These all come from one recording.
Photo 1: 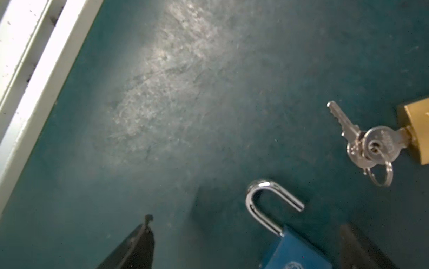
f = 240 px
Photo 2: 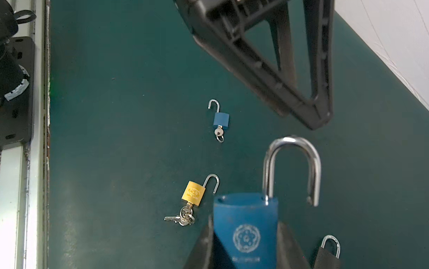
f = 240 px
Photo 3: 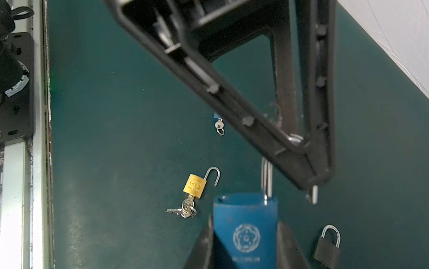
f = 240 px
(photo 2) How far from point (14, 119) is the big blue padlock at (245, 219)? The segment joining the big blue padlock at (245, 219) and point (14, 119) has a length of 39.4 cm.
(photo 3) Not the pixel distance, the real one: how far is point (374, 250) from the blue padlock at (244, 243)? From point (374, 250) to the blue padlock at (244, 243) it is 34.6 cm.
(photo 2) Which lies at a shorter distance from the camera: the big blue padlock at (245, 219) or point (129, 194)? Between point (129, 194) and the big blue padlock at (245, 219), the nearer to the camera turns out to be the big blue padlock at (245, 219).
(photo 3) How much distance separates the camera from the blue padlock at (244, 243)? The distance between the lens and the blue padlock at (244, 243) is 8.9 cm.
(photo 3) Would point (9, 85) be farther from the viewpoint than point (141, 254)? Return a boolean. True
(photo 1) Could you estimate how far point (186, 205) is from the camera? Point (186, 205) has a depth from the camera of 12.6 cm.
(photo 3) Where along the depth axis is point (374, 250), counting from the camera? The range from the camera to point (374, 250) is 33.1 cm.
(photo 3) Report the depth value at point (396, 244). The range from the camera to point (396, 244) is 33.7 cm.
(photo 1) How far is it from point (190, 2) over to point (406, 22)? Taking depth into account, point (190, 2) and point (406, 22) are 10.1 cm apart.
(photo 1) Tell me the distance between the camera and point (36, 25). The scene depth at point (36, 25) is 13.3 cm.
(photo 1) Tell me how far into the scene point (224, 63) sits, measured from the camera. Seen from the camera, point (224, 63) lies at a depth of 11.2 cm.
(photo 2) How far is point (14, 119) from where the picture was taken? The depth of point (14, 119) is 36.1 cm.
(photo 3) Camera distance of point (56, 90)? The depth of point (56, 90) is 39.9 cm.
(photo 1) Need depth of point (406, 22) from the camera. Measured from the camera, point (406, 22) is 9.1 cm away.
